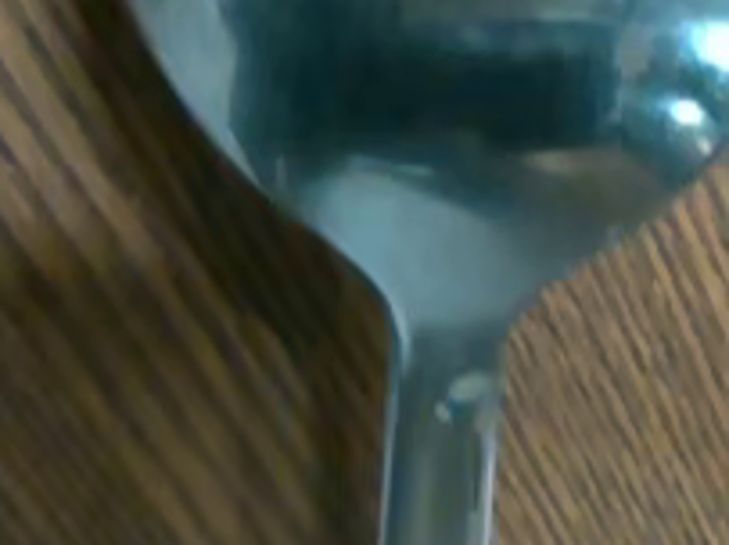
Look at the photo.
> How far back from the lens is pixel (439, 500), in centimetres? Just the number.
8.2
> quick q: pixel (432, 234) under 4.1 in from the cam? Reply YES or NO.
YES
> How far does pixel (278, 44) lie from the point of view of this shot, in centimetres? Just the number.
6.9
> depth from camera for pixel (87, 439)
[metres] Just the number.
0.093
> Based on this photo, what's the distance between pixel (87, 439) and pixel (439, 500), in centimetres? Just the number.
2.8
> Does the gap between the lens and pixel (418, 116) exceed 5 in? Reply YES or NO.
NO
